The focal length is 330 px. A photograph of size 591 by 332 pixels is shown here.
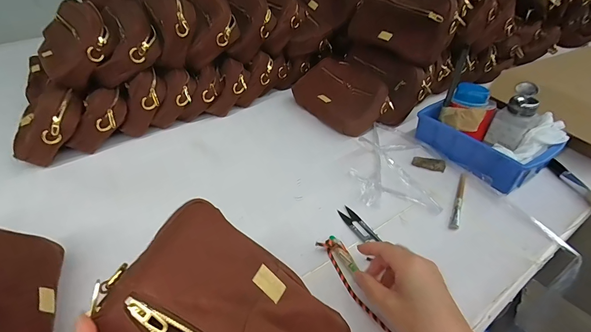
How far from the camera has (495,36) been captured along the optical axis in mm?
727

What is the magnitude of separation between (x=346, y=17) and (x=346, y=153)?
1.169ft

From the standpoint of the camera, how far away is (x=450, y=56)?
0.715 metres

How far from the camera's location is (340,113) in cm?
63.3

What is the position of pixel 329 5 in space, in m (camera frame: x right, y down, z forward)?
(0.084, -0.395, 0.798)

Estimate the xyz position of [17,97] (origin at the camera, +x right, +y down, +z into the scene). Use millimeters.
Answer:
(-653, -161, 764)

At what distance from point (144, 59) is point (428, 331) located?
0.567 m

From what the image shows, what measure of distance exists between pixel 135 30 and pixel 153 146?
201 millimetres

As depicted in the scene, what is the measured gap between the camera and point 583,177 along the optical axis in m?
0.595

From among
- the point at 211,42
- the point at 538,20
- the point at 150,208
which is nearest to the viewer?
the point at 150,208

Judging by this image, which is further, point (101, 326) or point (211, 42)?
point (211, 42)

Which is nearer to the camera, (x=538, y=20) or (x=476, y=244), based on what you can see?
(x=476, y=244)

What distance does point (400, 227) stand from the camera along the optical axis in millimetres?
457

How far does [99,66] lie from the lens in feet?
1.765

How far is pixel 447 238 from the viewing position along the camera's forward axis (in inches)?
17.39

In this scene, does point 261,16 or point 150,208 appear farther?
point 261,16

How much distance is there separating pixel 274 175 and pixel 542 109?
0.568 m

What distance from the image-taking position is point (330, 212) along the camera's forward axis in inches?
18.92

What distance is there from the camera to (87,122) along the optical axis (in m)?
0.542

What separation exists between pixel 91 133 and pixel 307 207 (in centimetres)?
38.9

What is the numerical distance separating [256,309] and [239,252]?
0.145 ft

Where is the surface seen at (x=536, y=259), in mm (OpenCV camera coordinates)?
(307, 120, 414)

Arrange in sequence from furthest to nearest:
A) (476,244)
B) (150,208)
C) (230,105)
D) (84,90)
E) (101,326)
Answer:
(230,105) → (84,90) → (150,208) → (476,244) → (101,326)
